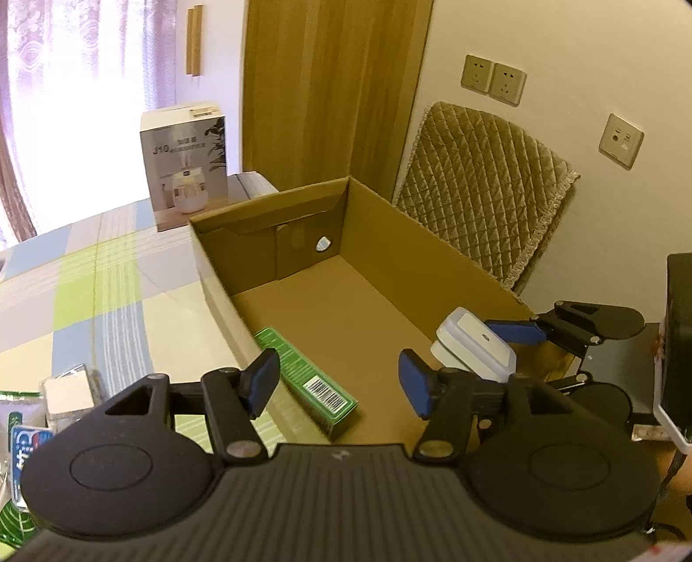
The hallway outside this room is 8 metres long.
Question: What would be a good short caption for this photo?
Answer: Robot grippers at a cardboard box

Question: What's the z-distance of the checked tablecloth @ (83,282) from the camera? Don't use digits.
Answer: Thirty-seven centimetres

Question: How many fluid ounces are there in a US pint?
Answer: There are 16 US fluid ounces in a US pint.

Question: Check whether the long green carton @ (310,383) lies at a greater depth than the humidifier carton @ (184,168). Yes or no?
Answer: No

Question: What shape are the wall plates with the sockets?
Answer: Square

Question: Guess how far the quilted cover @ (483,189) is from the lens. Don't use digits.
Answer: Sixty-eight centimetres

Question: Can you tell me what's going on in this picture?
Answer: Black robot grippers reach toward an open cardboard box beside a table with a checked cloth, and one of them holds a white object with rounded corners.

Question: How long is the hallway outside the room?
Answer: 8 metres

